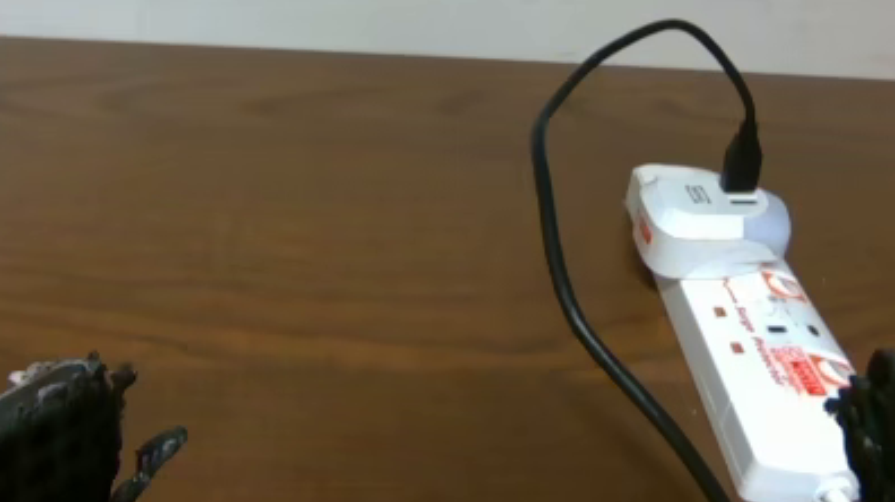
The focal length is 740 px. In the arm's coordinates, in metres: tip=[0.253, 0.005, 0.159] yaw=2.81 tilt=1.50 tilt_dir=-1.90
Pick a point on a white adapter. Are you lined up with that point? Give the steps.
White adapter: pixel (771, 367)
Going straight down, the gripper lands: below the picture
Error right in the picture ≈ 0.131 m
Error up in the picture ≈ 0.163 m
Picture right, in the arm's axes = (cos(yaw), sin(yaw)) = (cos(2.81), sin(2.81)) = (-0.946, 0.326)
Picture up, in the arm's axes = (-sin(yaw), cos(yaw)) = (-0.326, -0.946)
Move = error right × picture right + error up × picture up = 0.131 × (-0.946, 0.326) + 0.163 × (-0.326, -0.946) = (-0.177, -0.111) m
New position = tip + move = (0.253, 0.005) + (-0.177, -0.111) = (0.076, -0.106) m
Length of the move = √((-0.177)² + (-0.111)²) = 0.209 m
Lined up (within 0.02 m)? 0.209 ≥ 0.02, so no
